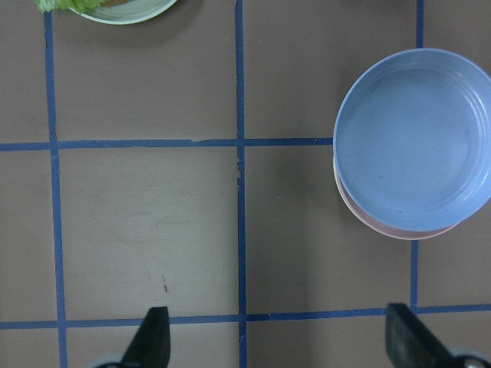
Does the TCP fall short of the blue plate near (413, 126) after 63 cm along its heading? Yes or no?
No.
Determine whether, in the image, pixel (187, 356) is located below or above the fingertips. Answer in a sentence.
Pixel (187, 356) appears below the fingertips in the image.
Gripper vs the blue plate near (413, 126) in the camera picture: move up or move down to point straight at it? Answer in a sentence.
To point straight at the blue plate near (413, 126), the robot's hand shifts in its camera picture up.
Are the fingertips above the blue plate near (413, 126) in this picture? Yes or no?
No.
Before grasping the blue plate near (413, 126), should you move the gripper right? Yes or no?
Yes.
